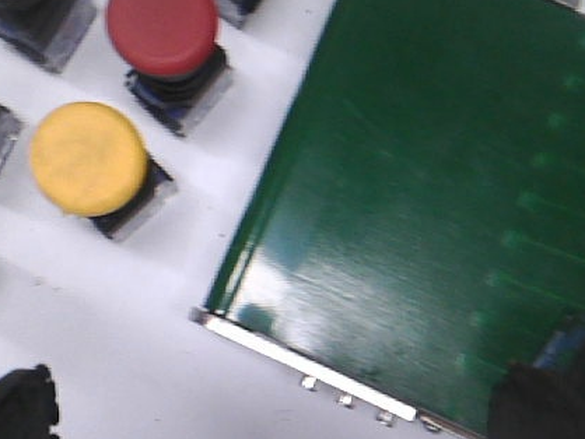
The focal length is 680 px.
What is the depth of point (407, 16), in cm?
24.1
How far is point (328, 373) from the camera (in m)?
0.227
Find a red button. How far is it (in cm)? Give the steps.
Location: (161, 10)
Edge pixels: (107, 20), (217, 20)
Size in the image = 217 - 107 = 110 px
Physical size ≈ 3.7 cm
Distance = focal length × physical size / size in the image = 680 × 3.7 / 110 = 22.9 cm
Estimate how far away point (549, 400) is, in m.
0.097
